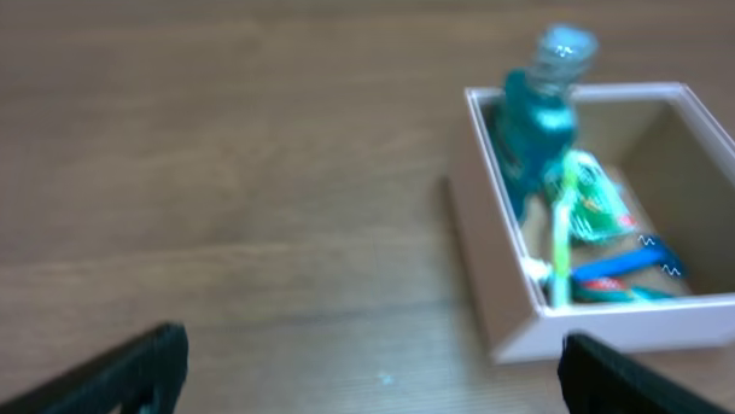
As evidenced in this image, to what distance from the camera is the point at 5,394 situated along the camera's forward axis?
27.8 centimetres

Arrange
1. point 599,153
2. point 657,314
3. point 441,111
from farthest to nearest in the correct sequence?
point 441,111, point 599,153, point 657,314

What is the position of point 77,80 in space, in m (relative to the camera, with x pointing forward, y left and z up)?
(0.480, 0.356, 0.156)

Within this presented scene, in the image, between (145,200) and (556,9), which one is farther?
(556,9)

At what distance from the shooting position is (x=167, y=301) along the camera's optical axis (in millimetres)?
318

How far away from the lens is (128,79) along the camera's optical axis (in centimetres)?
48.1

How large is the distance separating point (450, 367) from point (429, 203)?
151mm

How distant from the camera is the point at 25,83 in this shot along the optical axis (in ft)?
1.557

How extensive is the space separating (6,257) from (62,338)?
104mm

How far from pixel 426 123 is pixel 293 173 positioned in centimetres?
15.8

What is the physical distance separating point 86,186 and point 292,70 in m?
0.261

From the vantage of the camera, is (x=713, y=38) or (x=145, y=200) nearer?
(x=145, y=200)

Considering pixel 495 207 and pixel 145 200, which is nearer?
pixel 495 207

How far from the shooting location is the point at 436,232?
1.177ft

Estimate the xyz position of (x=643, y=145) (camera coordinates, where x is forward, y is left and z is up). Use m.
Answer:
(0.367, -0.263, 0.059)

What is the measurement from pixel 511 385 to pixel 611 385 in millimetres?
238

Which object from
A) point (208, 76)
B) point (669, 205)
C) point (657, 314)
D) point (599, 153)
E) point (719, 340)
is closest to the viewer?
point (657, 314)

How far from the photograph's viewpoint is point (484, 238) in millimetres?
296

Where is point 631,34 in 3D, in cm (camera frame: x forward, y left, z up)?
(55.0, -37.7, 24.6)

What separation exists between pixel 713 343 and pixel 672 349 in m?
0.030

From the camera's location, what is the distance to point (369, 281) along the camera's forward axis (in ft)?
1.083

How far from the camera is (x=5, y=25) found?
543 mm

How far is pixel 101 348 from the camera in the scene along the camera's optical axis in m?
0.296
